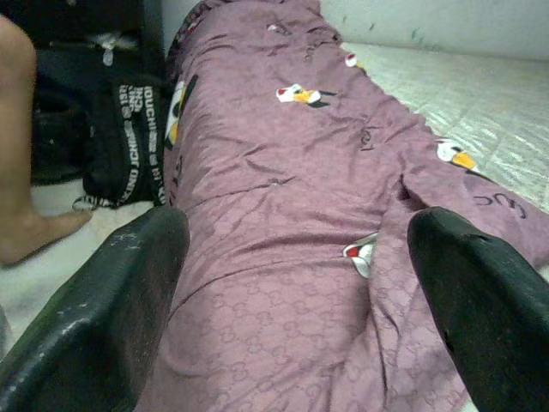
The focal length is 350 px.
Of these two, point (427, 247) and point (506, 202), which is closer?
point (427, 247)

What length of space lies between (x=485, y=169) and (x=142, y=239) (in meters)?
0.658

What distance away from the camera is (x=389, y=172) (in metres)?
0.498

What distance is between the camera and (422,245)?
0.305 feet

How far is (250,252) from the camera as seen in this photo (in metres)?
0.348

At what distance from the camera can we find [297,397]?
23.0 centimetres

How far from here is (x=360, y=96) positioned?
0.753m

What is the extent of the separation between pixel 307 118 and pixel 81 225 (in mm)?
685

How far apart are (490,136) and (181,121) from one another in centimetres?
64.4

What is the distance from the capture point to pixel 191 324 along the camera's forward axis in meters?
0.308

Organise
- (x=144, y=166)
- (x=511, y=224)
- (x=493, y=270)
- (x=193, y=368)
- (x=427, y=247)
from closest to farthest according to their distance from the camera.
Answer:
(x=493, y=270)
(x=427, y=247)
(x=193, y=368)
(x=511, y=224)
(x=144, y=166)

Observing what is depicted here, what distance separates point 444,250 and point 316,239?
284 mm

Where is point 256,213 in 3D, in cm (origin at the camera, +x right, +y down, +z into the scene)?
(-2.2, 0.9, 39.2)

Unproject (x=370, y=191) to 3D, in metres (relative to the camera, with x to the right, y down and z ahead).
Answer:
(0.122, -0.018, 0.452)

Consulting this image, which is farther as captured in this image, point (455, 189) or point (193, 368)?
point (455, 189)

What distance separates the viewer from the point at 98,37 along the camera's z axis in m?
0.905

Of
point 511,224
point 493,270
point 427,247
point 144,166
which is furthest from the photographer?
point 144,166

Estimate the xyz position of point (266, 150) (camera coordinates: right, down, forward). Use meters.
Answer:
(-0.014, -0.081, 0.516)

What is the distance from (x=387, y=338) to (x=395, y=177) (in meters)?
0.301

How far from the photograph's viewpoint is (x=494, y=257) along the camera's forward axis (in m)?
0.067

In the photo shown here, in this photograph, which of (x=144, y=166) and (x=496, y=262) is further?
(x=144, y=166)

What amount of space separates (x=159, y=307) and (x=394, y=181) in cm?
44.6

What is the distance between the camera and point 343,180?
18.48 inches
